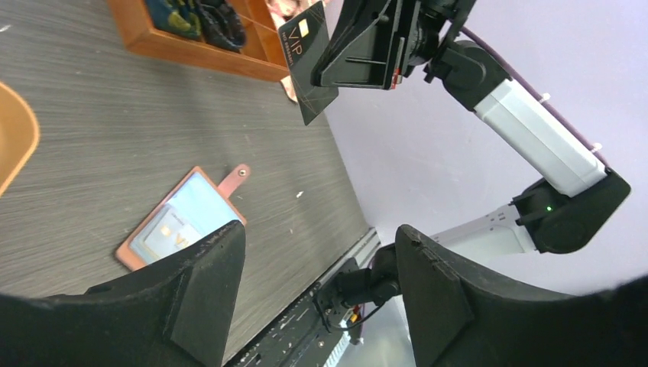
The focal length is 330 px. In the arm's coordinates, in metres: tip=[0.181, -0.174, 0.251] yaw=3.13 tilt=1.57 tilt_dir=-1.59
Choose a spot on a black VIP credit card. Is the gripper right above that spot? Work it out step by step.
Black VIP credit card: pixel (302, 32)
Where the gripper would land: (54, 319)
Offset right in the image ≈ -0.017 m (measured in the arm's xy plane; from this camera angle, the point appears right of the landing spot)
Offset up in the image ≈ 0.161 m
Image right, in the arm's axes = (cos(yaw), sin(yaw)) = (cos(3.13), sin(3.13)) = (-1.000, 0.012)
Image up, in the arm's axes = (-sin(yaw), cos(yaw)) = (-0.012, -1.000)
Move = offset right × image right + offset up × image up = -0.017 × (-1.000, 0.012) + 0.161 × (-0.012, -1.000) = (0.015, -0.161) m
New position = tip + move = (0.181, -0.174) + (0.015, -0.161) = (0.196, -0.335) m
Length of the move = √(0.015² + (-0.161)²) = 0.162 m
Lined up (within 0.02 m)? 0.162 ≥ 0.02, so no
